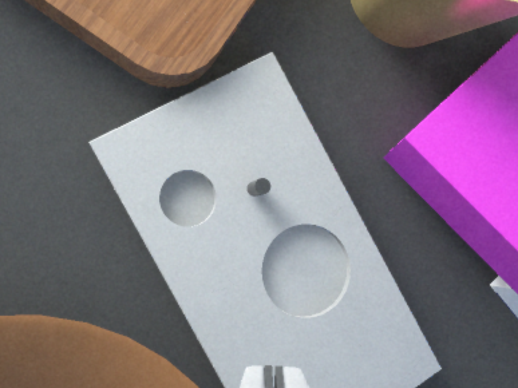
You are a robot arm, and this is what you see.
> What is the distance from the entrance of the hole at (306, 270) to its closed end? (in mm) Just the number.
4
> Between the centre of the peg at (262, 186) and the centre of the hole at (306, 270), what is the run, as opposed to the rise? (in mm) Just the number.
42
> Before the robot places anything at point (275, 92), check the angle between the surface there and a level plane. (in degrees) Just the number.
0
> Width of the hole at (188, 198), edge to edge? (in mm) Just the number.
24
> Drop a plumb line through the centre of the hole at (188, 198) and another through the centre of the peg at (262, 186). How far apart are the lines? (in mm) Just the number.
29
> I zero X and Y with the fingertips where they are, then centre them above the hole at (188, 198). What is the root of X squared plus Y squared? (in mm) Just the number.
61
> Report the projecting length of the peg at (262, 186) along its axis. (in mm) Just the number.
15
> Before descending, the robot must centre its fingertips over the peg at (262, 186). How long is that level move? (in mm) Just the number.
62
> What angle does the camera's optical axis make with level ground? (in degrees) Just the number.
76
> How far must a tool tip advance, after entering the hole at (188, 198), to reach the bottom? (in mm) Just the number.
6
